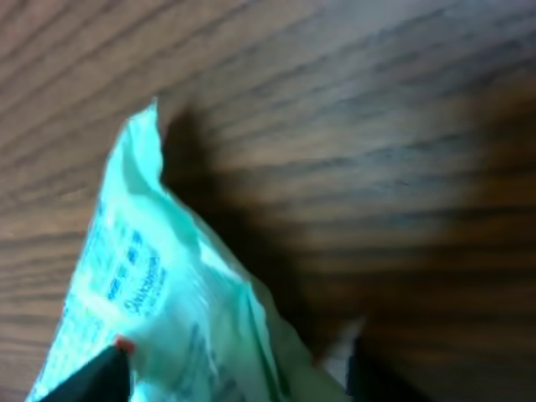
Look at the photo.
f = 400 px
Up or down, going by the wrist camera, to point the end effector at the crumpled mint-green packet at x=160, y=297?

Up.

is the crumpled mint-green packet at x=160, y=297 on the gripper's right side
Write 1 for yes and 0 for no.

0

